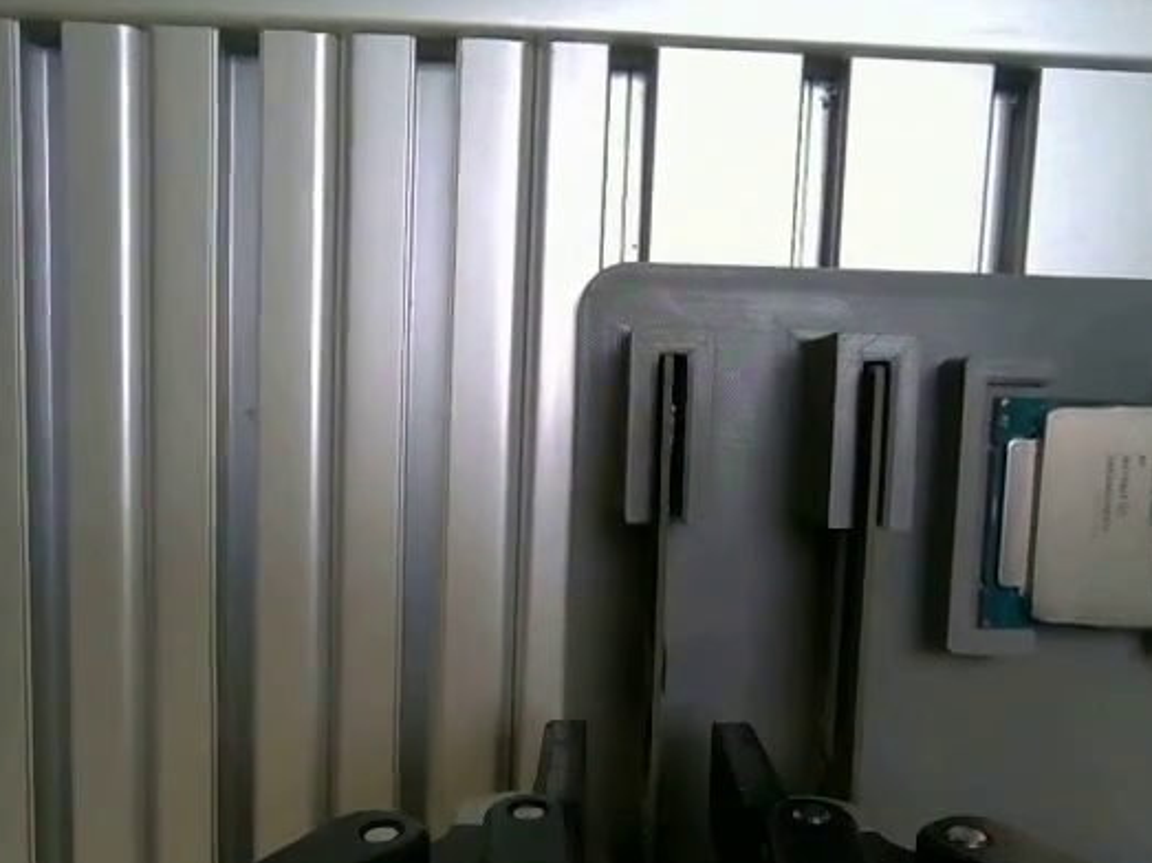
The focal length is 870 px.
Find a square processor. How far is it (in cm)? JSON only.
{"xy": [1122, 503], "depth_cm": 16.3}
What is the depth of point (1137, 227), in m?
0.179
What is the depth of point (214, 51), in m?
0.175
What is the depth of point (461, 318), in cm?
18.0
